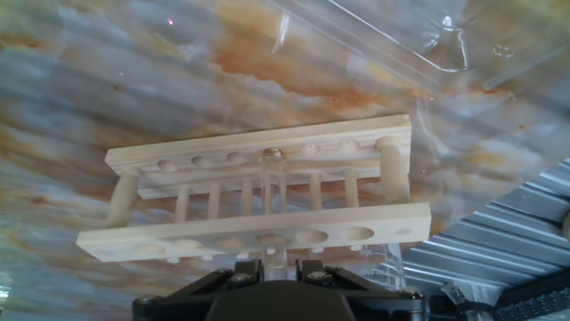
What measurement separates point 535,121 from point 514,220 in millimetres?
169

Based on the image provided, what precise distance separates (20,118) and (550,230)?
1.706ft

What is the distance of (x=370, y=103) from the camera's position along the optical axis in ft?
0.922

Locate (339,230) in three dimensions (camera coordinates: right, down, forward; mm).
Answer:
(33, 47, 255)

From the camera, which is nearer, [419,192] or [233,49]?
[233,49]

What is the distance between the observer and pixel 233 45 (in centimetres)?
24.1

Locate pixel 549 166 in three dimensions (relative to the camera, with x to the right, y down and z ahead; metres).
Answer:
(0.221, 0.008, 0.342)

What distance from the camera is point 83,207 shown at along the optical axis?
0.411 m

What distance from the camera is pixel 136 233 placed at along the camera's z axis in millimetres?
273

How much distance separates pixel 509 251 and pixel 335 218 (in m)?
0.354

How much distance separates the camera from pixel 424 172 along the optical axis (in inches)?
13.83

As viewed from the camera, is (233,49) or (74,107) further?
(74,107)

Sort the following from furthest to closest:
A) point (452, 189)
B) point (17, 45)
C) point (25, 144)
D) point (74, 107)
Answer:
point (452, 189) > point (25, 144) > point (74, 107) > point (17, 45)

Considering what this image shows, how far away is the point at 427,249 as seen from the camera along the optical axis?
0.489 meters

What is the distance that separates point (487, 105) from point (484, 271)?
1.163ft

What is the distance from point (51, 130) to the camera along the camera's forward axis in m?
0.310

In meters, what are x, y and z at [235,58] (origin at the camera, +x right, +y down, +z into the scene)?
(-0.032, -0.061, 0.249)

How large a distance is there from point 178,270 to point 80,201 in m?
0.204

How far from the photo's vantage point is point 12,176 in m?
0.364

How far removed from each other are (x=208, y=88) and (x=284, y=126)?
6.3 centimetres

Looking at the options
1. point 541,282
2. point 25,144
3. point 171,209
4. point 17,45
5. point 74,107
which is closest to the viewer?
point 17,45

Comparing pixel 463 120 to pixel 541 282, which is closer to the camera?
pixel 463 120

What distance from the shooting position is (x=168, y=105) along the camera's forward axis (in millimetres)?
285
